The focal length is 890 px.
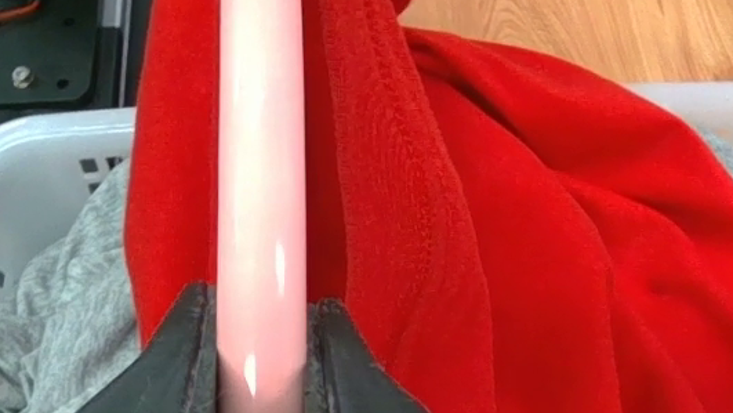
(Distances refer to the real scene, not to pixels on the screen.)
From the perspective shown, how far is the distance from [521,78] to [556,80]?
15mm

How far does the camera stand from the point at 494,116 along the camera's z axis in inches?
11.85

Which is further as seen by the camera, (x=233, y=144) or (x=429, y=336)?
(x=429, y=336)

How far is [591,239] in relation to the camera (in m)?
0.265

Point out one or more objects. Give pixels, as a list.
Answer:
- pink hanger (262, 140)

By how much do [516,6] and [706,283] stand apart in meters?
0.241

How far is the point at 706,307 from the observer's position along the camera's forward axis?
0.284 metres

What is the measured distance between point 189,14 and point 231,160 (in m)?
0.055

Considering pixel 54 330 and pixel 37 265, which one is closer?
pixel 54 330

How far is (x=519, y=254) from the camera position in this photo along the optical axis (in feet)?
0.849

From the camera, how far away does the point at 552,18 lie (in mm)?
483

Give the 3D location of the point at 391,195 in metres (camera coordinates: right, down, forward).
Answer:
(0.004, -0.002, 0.144)

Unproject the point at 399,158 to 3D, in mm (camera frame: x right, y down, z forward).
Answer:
(5, -8, 145)

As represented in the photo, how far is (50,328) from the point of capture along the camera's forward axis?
10.97 inches

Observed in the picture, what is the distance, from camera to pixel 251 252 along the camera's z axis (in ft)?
0.364

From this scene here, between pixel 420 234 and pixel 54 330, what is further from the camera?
pixel 54 330

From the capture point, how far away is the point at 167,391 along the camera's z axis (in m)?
0.099
